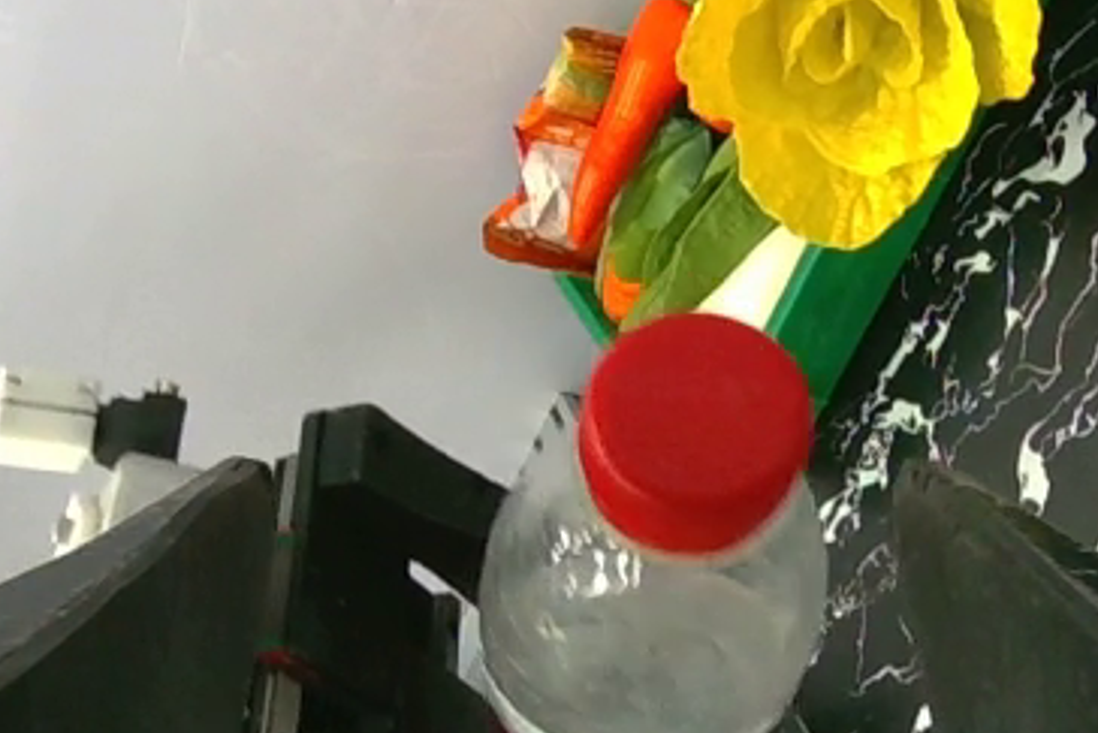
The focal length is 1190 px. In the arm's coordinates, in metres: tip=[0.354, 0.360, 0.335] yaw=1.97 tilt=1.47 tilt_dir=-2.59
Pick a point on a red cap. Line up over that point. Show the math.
Red cap: at (695, 432)
Spot straight below the gripper: (644, 504)
Error right in the image ≈ 0.006 m
Error up in the image ≈ 0.009 m
Image right, in the arm's axes = (cos(yaw), sin(yaw)) = (cos(1.97), sin(1.97)) = (-0.389, 0.921)
Image up, in the arm's axes = (-sin(yaw), cos(yaw)) = (-0.921, -0.389)
Move = error right × image right + error up × image up = 0.006 × (-0.389, 0.921) + 0.009 × (-0.921, -0.389) = (-0.011, 0.002) m
Goal = tip + move = (0.354, 0.360) + (-0.011, 0.002) = (0.343, 0.362) m
Distance to move = √((-0.011)² + 0.002²) = 0.011 m
Already lined up (within 0.02 m)? 0.011 < 0.02, so yes
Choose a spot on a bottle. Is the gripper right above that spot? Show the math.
Bottle: at (607, 659)
Spot straight below the gripper: (644, 504)
Error right in the image ≈ -0.058 m
Error up in the image ≈ -0.003 m
Image right, in the arm's axes = (cos(yaw), sin(yaw)) = (cos(1.97), sin(1.97)) = (-0.389, 0.921)
Image up, in the arm's axes = (-sin(yaw), cos(yaw)) = (-0.921, -0.389)
Move = error right × image right + error up × image up = -0.058 × (-0.389, 0.921) + (-0.003) × (-0.921, -0.389) = (0.025, -0.052) m
Goal = tip + move = (0.354, 0.360) + (0.025, -0.052) = (0.379, 0.308) m
Distance to move = √(0.025² + (-0.052)²) = 0.058 m
Lined up (within 0.02 m)? 0.058 ≥ 0.02, so no
